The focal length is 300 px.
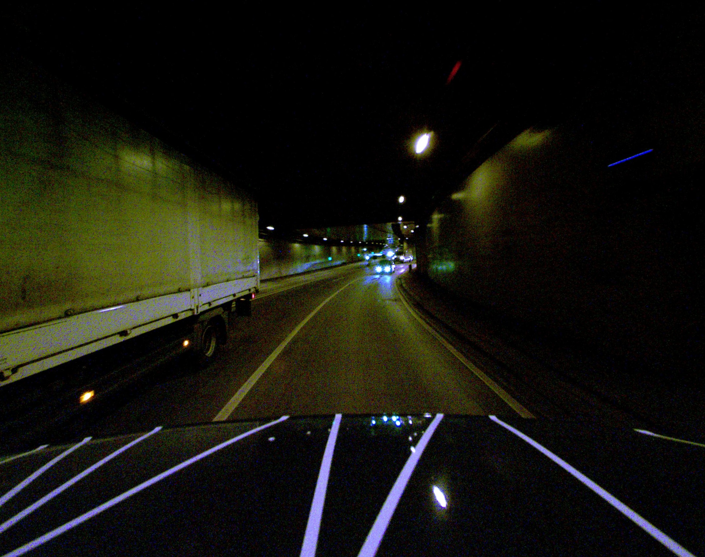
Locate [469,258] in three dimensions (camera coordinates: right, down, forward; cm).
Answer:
(382, -67, 994)

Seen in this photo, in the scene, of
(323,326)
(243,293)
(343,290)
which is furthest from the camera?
(343,290)

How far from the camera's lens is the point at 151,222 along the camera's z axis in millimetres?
2989

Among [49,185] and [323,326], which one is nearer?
[49,185]

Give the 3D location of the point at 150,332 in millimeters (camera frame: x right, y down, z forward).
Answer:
(-2058, 546, 3001)

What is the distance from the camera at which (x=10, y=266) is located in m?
1.72

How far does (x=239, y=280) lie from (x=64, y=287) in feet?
10.8

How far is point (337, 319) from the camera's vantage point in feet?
29.5

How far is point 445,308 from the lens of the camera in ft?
32.5

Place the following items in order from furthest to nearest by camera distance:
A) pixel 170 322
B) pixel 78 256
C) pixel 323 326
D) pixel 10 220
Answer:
pixel 323 326 → pixel 170 322 → pixel 78 256 → pixel 10 220

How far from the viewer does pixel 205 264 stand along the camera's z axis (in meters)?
4.05

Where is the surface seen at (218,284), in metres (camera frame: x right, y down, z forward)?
(-2.07, 0.09, 4.57)

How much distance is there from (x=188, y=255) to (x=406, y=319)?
638cm

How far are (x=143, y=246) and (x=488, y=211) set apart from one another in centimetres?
784

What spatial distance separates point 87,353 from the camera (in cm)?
227

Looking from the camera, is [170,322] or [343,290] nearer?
[170,322]

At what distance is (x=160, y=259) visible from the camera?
313 cm

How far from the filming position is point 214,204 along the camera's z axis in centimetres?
443

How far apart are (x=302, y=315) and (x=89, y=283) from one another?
7444mm

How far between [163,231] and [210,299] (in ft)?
4.31

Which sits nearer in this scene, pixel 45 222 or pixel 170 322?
pixel 45 222

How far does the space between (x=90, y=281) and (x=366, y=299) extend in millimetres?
11438

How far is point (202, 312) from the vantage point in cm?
399
